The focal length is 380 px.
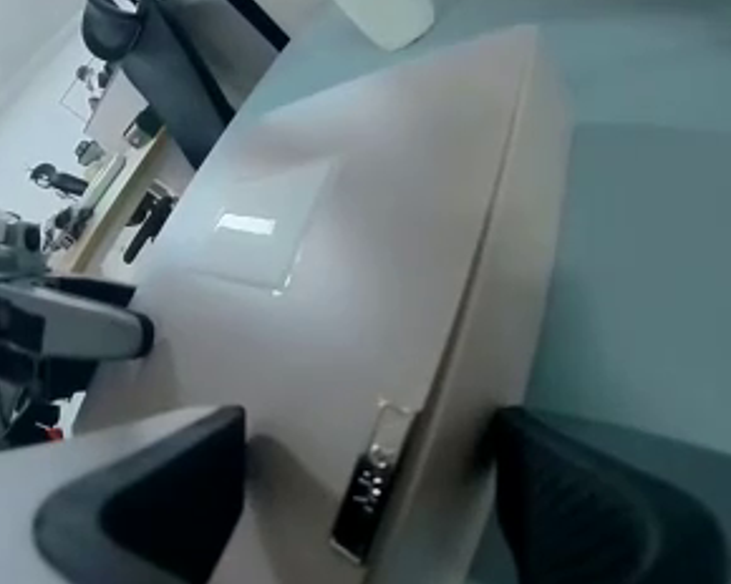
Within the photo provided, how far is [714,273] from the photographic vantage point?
102mm

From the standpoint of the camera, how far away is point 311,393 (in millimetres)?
98

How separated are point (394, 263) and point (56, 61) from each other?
24.494 ft

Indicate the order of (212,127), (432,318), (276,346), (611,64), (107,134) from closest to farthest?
(432,318) → (276,346) → (611,64) → (212,127) → (107,134)

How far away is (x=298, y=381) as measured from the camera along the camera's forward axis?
0.335ft

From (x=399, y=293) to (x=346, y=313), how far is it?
0.02 meters

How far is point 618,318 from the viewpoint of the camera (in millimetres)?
120

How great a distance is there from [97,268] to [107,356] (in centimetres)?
100.8

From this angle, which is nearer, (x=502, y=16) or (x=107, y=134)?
(x=502, y=16)

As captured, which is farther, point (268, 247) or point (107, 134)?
point (107, 134)

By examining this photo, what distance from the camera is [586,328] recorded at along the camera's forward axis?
12.6 cm

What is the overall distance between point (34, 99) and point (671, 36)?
741.1 cm

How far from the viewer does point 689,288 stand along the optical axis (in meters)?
0.11

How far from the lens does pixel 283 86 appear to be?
1.459ft

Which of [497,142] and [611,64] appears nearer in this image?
[497,142]

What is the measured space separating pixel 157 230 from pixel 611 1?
1226 millimetres

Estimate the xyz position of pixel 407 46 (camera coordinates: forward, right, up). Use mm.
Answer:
(288, 37, 216)

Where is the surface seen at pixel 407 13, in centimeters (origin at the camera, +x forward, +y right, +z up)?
(26.0, 3.5, 23.0)

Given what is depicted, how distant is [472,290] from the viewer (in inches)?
3.28

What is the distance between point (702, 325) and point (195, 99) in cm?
86.9

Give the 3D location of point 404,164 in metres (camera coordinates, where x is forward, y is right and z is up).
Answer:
(0.105, 0.011, 0.037)

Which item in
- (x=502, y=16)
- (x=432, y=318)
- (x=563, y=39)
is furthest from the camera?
(x=502, y=16)

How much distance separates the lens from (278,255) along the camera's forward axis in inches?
4.83
